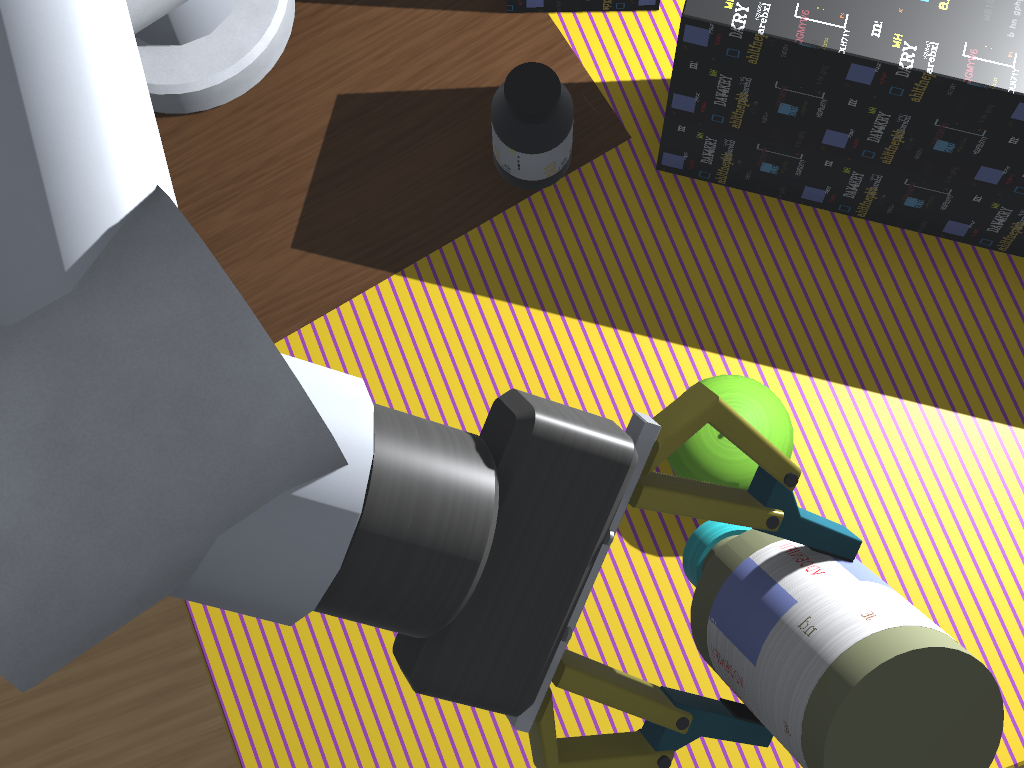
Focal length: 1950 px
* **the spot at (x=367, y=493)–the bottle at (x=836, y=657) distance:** 15.3 cm
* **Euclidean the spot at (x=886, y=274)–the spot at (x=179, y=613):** 80.6 cm
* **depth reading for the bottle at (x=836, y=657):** 59.1 cm
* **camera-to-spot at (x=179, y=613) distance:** 166.9 cm
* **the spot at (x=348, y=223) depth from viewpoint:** 109.7 cm
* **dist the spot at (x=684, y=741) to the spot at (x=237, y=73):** 57.1 cm
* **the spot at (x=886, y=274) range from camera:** 108.7 cm
